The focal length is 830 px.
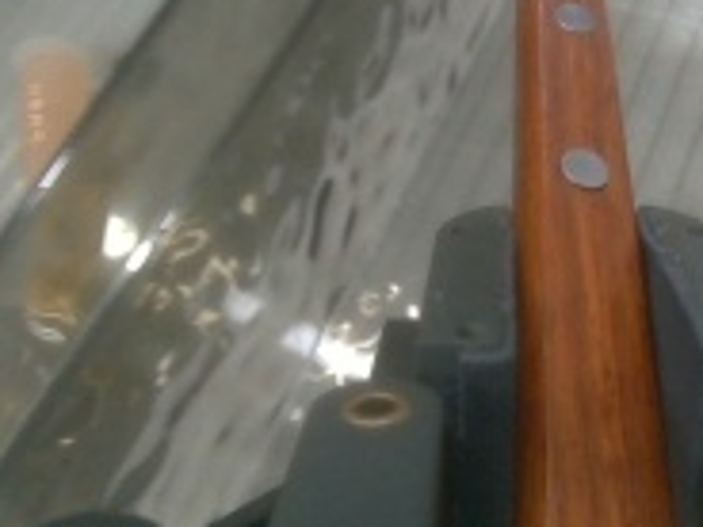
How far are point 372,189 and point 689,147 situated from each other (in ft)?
0.281

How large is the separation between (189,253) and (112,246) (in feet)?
0.097

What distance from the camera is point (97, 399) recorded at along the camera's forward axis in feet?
0.475

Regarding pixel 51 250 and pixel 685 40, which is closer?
pixel 51 250

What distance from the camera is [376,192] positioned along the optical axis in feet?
0.688

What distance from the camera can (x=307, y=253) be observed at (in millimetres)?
191

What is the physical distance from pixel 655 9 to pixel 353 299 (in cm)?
12.3

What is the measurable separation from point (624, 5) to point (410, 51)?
0.077 meters

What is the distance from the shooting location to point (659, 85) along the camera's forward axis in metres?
0.220

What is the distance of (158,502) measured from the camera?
0.551ft

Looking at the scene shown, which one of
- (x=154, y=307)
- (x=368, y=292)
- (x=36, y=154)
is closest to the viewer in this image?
(x=154, y=307)

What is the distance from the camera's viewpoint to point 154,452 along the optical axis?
163 mm

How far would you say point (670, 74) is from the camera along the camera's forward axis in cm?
22.1

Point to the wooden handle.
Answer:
(578, 334)

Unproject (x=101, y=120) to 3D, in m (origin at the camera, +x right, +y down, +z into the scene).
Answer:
(-0.046, -0.027, 0.164)

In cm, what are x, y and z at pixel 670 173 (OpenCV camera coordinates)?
(8.4, -2.4, 20.8)

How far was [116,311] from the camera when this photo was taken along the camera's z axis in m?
0.143
